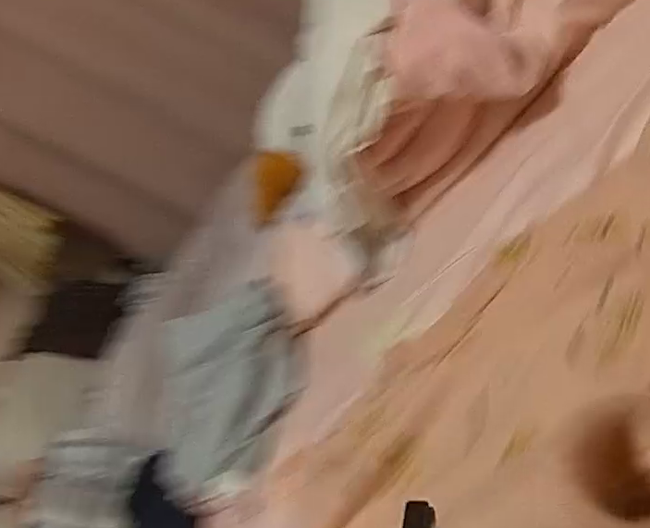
Q: Please report the distance between the lens and the point at x=341, y=92. In meters, please. No need to be exact. Just the number.
A: 0.4
Q: What distance separates the point at x=312, y=416 from the camera in meters? No need to be exact. Just the number.
A: 0.5
Q: From this vantage point, how far off is the point at x=112, y=75 in meters? No need to be exact. Just the number.
A: 1.4
Q: Depth estimate for the point at x=55, y=149, please. In meters, please. No need to be exact. Just the number.
A: 1.5
Q: Tell me if the point at x=42, y=272 is beyond 0.7 metres from the camera. Reply YES or NO.
A: YES
